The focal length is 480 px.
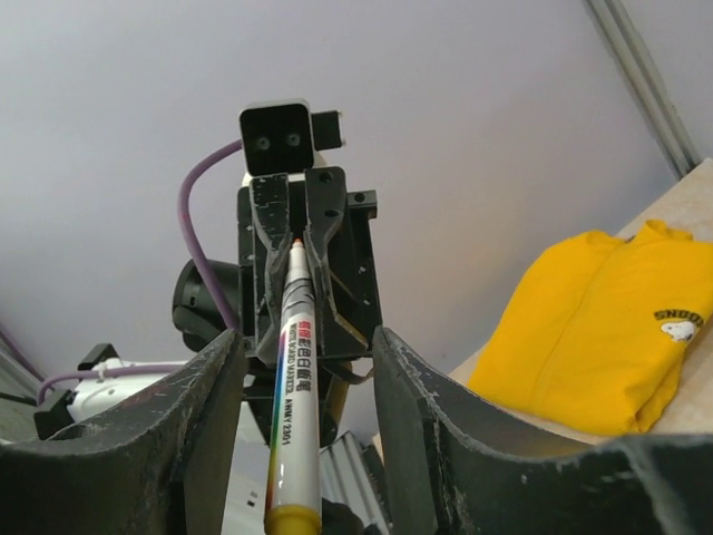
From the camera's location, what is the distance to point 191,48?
63.8 cm

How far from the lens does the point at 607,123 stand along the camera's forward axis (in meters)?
0.814

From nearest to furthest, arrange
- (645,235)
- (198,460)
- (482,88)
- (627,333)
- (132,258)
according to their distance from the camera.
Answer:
(198,460), (627,333), (645,235), (132,258), (482,88)

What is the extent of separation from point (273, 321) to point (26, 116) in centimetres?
60.8

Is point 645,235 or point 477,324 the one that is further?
point 477,324

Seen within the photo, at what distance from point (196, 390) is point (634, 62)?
899 mm

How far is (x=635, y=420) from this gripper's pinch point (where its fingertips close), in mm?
493

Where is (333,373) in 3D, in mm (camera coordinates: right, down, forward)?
(-13, 57, 258)

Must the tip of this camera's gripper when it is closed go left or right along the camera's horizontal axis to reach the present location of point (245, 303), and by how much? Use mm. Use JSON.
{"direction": "left", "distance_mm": 45}

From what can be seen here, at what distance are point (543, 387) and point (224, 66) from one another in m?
0.594

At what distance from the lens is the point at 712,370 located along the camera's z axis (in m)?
0.530

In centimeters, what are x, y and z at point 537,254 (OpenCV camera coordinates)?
(30.8, -2.2, 84.5)

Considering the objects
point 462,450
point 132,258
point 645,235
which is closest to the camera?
point 462,450

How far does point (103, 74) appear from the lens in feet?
2.030

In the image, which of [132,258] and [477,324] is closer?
[132,258]

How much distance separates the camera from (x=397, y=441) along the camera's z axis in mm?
106

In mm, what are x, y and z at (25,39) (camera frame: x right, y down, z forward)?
(-427, -294, 587)

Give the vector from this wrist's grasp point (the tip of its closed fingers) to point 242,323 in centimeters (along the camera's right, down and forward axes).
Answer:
(-4.6, 0.8, 10.3)

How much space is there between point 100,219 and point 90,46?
0.229 m

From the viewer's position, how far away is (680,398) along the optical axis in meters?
0.528

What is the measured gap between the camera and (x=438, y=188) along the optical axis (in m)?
0.774

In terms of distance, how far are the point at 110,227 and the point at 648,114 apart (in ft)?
2.848

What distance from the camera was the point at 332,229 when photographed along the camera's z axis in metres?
0.218

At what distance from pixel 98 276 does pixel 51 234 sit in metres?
0.086

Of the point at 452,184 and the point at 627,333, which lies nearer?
the point at 627,333

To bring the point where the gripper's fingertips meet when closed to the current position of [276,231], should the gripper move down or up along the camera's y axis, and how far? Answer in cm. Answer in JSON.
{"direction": "up", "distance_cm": 3.8}

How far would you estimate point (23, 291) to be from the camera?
0.660m
